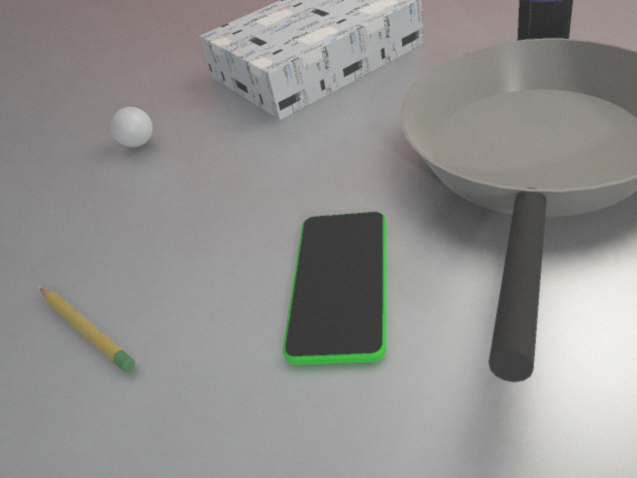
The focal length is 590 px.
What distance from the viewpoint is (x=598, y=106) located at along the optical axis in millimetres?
552

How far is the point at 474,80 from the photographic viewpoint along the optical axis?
1.942 feet

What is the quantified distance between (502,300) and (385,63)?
433mm

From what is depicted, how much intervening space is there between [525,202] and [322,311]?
6.34 inches

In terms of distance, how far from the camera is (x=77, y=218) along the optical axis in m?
0.575

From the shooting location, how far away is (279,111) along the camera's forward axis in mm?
635

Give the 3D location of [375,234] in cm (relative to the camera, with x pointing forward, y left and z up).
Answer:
(47.2, -4.5, 0.4)

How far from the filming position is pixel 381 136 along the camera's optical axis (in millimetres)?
586

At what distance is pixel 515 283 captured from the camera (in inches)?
13.31

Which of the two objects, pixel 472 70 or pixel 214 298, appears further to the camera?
pixel 472 70

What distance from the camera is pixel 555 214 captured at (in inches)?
18.01

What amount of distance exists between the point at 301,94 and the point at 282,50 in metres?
0.052

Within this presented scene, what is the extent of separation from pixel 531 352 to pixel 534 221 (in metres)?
0.121

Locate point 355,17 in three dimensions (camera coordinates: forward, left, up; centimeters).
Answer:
(66.7, -4.2, 24.9)

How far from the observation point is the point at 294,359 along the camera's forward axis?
1.309 ft
